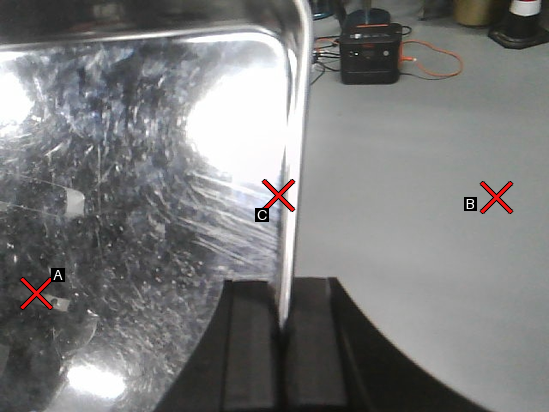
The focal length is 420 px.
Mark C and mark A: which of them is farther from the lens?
Mark A is the more distant one.
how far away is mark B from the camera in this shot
The camera is 153.0 centimetres from mark B.
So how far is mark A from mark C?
Roughly 11.9 centimetres.
